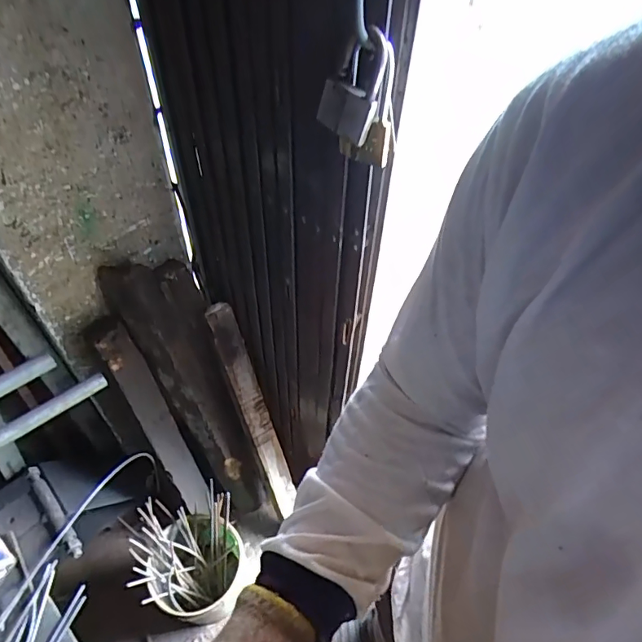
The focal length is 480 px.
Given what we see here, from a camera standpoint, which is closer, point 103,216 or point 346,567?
point 346,567

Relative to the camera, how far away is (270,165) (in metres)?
0.67

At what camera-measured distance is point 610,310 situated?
0.18 metres

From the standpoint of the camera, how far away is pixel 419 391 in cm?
33.1

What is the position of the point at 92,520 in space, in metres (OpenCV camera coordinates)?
(-0.504, 0.440, 1.061)

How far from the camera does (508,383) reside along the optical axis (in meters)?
0.24

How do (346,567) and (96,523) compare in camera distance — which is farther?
(96,523)

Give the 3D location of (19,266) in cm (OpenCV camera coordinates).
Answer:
(-45.8, -8.2, 73.1)

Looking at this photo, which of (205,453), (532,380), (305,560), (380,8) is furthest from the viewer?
(205,453)

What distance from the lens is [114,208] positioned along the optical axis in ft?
2.60

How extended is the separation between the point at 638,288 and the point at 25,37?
2.212ft

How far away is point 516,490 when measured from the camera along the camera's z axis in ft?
0.78

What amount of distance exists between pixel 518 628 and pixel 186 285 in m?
0.83

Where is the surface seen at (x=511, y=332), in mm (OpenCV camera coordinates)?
(89, 6, 225)

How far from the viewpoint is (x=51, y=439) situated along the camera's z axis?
1013mm

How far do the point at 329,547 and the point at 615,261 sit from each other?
246 millimetres

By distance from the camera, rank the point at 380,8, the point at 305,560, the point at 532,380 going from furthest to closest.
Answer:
the point at 380,8 > the point at 305,560 > the point at 532,380

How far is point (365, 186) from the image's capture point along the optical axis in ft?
1.77

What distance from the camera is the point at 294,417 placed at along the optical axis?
3.674 ft

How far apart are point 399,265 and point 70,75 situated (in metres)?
0.49

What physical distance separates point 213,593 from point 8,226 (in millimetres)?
835

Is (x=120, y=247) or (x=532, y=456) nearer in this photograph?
(x=532, y=456)

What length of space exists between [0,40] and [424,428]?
0.62 meters
